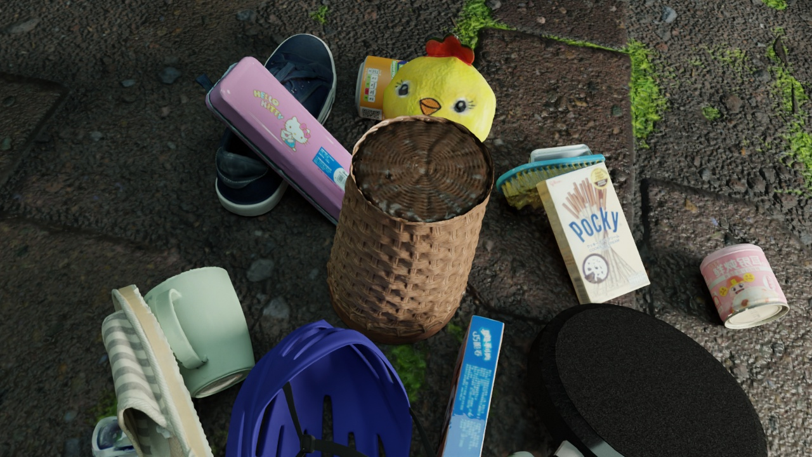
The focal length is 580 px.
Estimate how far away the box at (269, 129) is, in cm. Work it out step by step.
Opposite edges: (221, 77), (344, 195)
True span across the line of sight ≈ 18.9 cm
Span in the image = √((344 − 221)² + (195 − 77)²) = 170 px
Depth = focal length × true span ÷ span in the image = 580 × 18.9 ÷ 170 = 64.5 cm
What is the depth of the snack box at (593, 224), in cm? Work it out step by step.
Opposite edges: (570, 171), (617, 297)
True span across the line of sight ≈ 15.2 cm
Span in the image = √((617 − 570)² + (297 − 171)²) = 134 px
Depth = focal length × true span ÷ span in the image = 580 × 15.2 ÷ 134 = 65.8 cm
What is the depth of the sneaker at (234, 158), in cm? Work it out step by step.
Opposite edges: (323, 41), (227, 209)
True span across the line of sight ≈ 23.7 cm
Span in the image = √((323 − 227)² + (209 − 41)²) = 193 px
Depth = focal length × true span ÷ span in the image = 580 × 23.7 ÷ 193 = 71.2 cm
